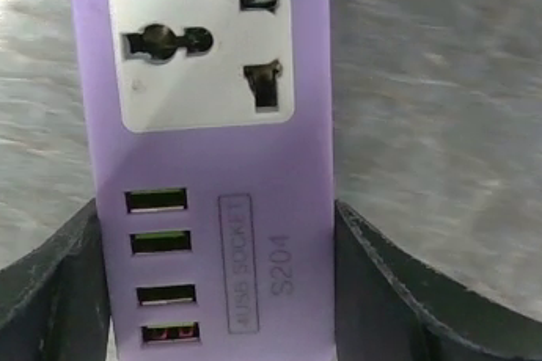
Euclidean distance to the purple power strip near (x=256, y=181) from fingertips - 3 cm.
